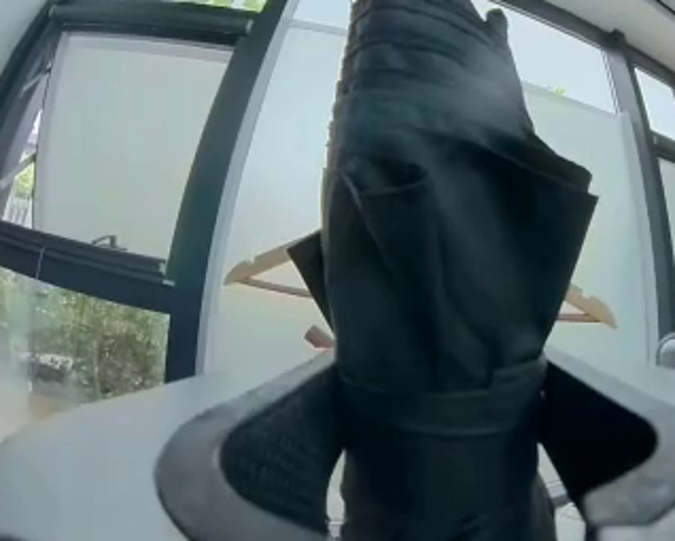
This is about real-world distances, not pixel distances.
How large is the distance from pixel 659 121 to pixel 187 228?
88.76 inches

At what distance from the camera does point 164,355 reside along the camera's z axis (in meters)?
0.859

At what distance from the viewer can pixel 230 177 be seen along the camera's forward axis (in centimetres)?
84.5

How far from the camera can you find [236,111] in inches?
32.70

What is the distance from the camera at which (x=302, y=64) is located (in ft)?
3.101

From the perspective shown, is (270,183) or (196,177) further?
(270,183)

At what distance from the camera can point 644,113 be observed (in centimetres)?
89.7

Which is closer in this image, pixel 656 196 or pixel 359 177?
pixel 359 177

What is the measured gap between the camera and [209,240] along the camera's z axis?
2.669ft

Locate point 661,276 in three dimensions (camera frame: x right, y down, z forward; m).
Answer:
(1.259, 0.112, 0.884)

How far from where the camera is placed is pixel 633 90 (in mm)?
903

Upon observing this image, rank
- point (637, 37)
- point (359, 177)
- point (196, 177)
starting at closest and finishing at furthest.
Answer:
1. point (359, 177)
2. point (196, 177)
3. point (637, 37)

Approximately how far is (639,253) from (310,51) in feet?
5.066

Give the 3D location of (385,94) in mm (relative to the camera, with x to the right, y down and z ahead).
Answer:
(11, -46, 75)

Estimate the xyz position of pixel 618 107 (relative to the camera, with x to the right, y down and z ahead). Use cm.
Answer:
(132.7, -73.8, 99.8)

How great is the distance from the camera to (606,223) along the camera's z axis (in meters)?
0.961

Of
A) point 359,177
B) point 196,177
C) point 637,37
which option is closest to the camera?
point 359,177

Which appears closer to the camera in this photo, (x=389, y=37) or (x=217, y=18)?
(x=389, y=37)

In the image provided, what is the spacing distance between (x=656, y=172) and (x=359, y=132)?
160.7 cm

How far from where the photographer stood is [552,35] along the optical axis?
3.376 ft

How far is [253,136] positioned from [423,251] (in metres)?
0.979

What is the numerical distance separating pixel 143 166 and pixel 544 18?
180.1 cm

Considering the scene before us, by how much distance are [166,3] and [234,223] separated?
809 millimetres
